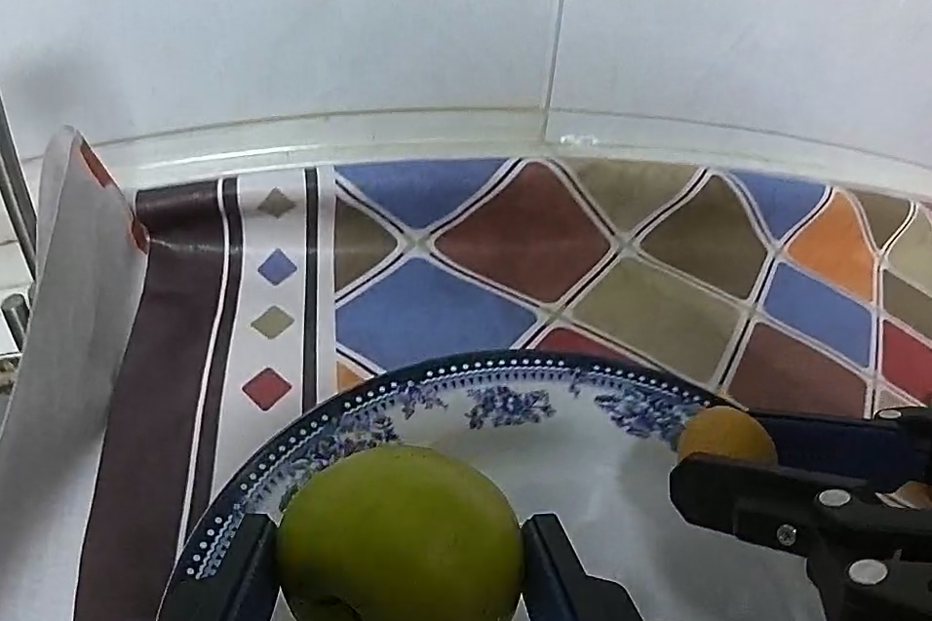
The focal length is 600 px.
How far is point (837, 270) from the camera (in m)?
0.298
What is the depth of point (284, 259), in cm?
26.9
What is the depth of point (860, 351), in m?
0.244
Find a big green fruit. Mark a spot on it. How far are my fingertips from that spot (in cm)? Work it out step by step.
Where the fingertips would meet: at (397, 531), depth ≈ 13.1 cm
Big green fruit: at (397, 550), depth ≈ 9.4 cm
Ahead = object depth - fingertip depth = 9.4 - 13.1 = -3.7 cm
Right of the fingertips ≈ 0.0 cm
Down from the fingertips ≈ -0.7 cm
Distance = sqrt(ahead^2 + right^2 + down^2) = sqrt((-3.7)^2 + 0.0^2 + (-0.7)^2) = 3.8 cm
